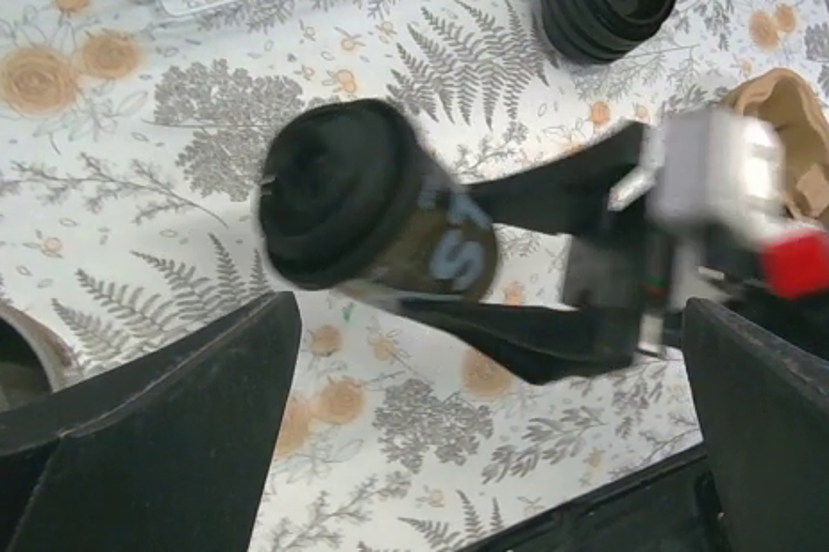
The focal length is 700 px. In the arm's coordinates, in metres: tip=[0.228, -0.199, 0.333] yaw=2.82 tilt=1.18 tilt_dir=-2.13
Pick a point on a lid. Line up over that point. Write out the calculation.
Lid: at (342, 174)
Going straight down, the gripper lands at: (232, 369)
Gap right in the image: about 0.001 m
Gap up in the image: about 0.065 m
Image right, in the arm's axes = (cos(yaw), sin(yaw)) = (cos(2.82), sin(2.82)) = (-0.949, 0.316)
Image up, in the arm's axes = (-sin(yaw), cos(yaw)) = (-0.316, -0.949)
Move = gap right * image right + gap up * image up = 0.001 * (-0.949, 0.316) + 0.065 * (-0.316, -0.949) = (-0.021, -0.061) m
Target = tip + move = (0.228, -0.199) + (-0.021, -0.061) = (0.207, -0.260) m
Length of the move = sqrt((-0.021)^2 + (-0.061)^2) = 0.065 m
Lined up already (within 0.02 m)? 0.065 >= 0.02, so no
